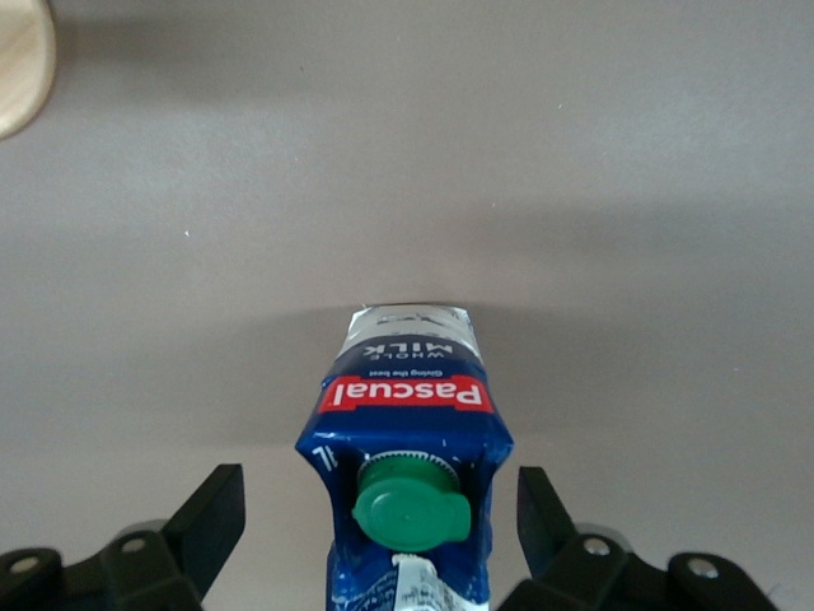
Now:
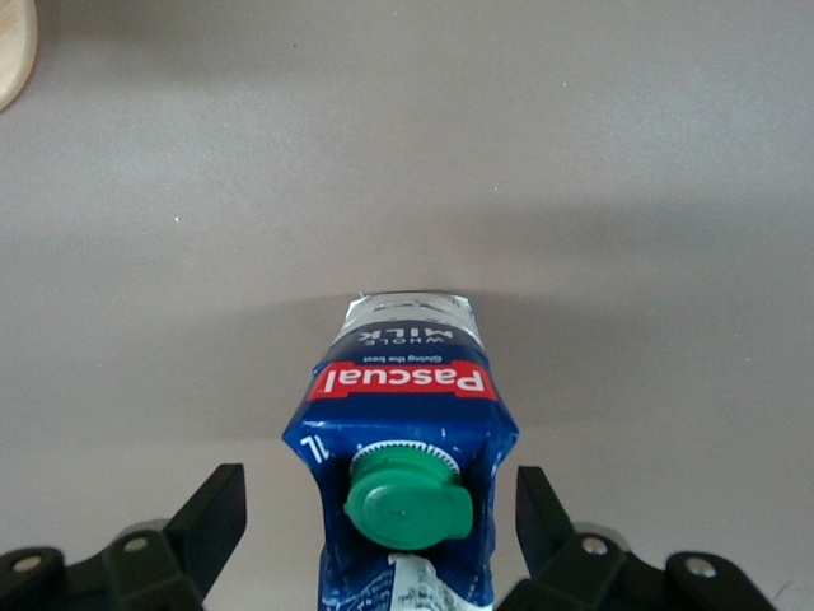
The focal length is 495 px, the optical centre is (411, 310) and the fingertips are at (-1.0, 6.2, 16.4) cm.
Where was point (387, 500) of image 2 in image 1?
[392, 505]
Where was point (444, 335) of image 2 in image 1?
[444, 350]
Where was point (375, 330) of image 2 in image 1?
[380, 344]
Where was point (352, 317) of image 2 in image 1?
[356, 329]
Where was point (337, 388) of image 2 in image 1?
[345, 401]
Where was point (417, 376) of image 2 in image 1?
[420, 390]
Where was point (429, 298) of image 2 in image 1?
[429, 311]
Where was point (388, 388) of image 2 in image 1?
[393, 402]
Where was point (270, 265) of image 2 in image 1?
[276, 277]
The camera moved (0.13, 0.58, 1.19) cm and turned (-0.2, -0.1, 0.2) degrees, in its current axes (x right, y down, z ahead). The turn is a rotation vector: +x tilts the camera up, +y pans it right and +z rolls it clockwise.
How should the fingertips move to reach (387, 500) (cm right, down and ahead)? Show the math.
Same point in image 1: (392, 505)
Lens distortion: small
Without the rotation = (392, 505) rotated by (0.2, 0.1, -0.2) degrees = (394, 503)
Parallax in x = 394 - 387 = 7 px, too small to triangulate
Depth ~ 12.8 cm
Right of the camera = (x - centre x) * depth / focal length = (387 - 411) * 12.8 / 495 = -0.6 cm
Down from the camera = (y - centre y) * depth / focal length = (500 - 310) * 12.8 / 495 = 4.9 cm
Offset = (right, down, depth) - fingertips = (-0.6, 4.9, 12.8) - (-1.0, 6.2, 16.4) = (0.4, -1.3, -3.6) cm
Would the fingertips close on that exact spot? maybe
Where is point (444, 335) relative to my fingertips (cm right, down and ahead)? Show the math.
Same point in image 1: (444, 350)
Lens distortion: small
Without the rotation = (444, 350) rotated by (0.2, 0.1, -0.2) degrees = (445, 348)
Parallax in y = 348 - 335 = 13 px
Pixels from centre = 348 - 310 = 38 px
Depth = (focal length * move down - pixels from centre * move ahead) / parallax = (495 * 0.58 - 38 * 1.19) / 13 = (287.1 - 45.22) / 13 = 241.88 / 13 = 18.6 cm
Right of the camera = (x - centre x) * depth / focal length = (444 - 411) * 18.6 / 495 = 1.2 cm
Down from the camera = (y - centre y) * depth / focal length = (335 - 310) * 18.6 / 495 = 0.9 cm
Offset = (right, down, depth) - fingertips = (1.2, 0.9, 18.6) - (-1.0, 6.2, 16.4) = (2.2, -5.3, 2.2) cm
Would the fingertips close on that exact spot? no
